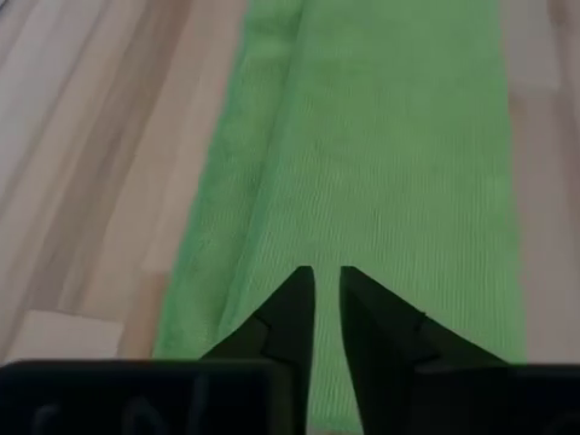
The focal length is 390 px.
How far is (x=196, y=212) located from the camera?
19.1 centimetres

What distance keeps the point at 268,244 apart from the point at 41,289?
0.101 m

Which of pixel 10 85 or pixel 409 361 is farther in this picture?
pixel 10 85

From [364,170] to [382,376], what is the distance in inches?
5.94

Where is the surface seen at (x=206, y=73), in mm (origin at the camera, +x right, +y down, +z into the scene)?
(-48, -83, 226)

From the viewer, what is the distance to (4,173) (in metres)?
0.189

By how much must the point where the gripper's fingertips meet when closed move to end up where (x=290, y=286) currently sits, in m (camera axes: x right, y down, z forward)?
(-0.012, -0.005, -0.020)

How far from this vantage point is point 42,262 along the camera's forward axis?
174mm

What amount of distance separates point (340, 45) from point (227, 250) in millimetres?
150

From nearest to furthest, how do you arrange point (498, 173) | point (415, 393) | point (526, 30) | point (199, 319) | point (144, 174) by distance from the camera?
point (415, 393) → point (199, 319) → point (144, 174) → point (498, 173) → point (526, 30)

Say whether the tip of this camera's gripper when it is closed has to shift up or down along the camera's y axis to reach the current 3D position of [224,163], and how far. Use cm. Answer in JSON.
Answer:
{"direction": "up", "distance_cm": 4.8}

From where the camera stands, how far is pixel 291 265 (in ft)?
0.608

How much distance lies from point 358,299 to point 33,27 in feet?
0.823

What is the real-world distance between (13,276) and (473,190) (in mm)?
228

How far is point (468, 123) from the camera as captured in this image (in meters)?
0.231

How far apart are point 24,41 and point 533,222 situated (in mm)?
300

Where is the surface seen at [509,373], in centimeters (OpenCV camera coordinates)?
(2.2, 1.5, 3.8)

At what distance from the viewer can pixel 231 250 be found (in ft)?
0.608

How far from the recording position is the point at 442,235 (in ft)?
0.655

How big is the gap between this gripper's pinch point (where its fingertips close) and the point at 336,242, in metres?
0.084

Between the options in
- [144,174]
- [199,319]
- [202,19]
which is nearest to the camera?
[199,319]

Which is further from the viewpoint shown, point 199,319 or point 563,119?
point 563,119

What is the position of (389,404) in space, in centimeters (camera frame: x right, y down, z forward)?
(1.8, 3.3, 6.9)

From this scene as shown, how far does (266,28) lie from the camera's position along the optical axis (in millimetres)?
244

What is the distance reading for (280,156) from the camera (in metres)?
0.208

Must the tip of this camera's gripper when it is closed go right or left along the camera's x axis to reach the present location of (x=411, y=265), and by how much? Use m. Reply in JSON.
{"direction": "right", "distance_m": 0.048}

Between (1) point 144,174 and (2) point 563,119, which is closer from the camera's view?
(1) point 144,174
